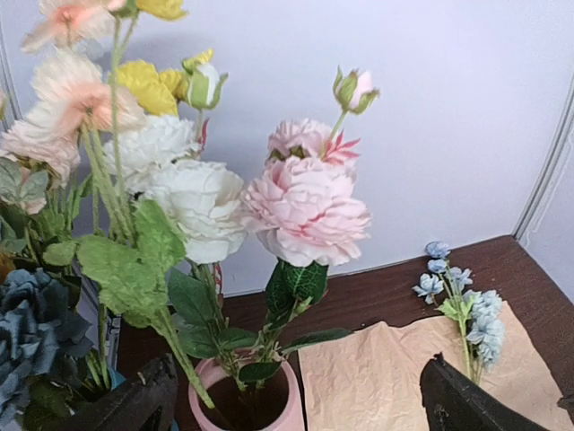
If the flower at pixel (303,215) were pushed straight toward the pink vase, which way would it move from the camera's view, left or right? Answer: Left
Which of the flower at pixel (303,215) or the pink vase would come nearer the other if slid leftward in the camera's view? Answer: The flower
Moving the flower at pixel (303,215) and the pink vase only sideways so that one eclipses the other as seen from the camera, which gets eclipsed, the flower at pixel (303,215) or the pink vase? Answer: The pink vase
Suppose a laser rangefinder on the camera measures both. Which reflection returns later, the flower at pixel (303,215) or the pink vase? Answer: The pink vase
